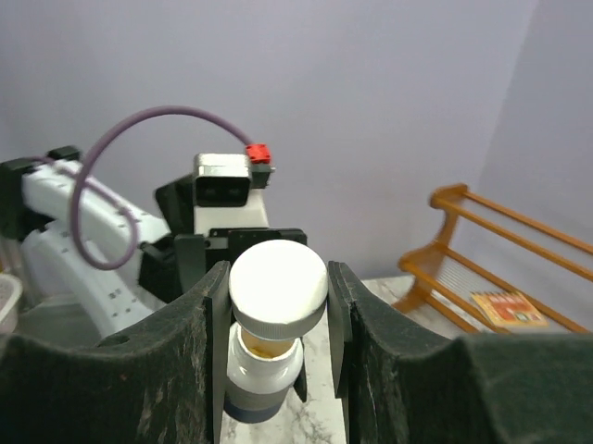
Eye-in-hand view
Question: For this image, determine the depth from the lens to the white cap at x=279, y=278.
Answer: ~13.7 cm

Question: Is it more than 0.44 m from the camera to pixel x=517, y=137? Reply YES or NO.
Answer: YES

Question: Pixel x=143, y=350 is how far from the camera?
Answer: ~6.3 cm

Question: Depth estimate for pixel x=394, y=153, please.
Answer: ~82.0 cm

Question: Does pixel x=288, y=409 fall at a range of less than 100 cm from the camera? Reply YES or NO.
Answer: YES

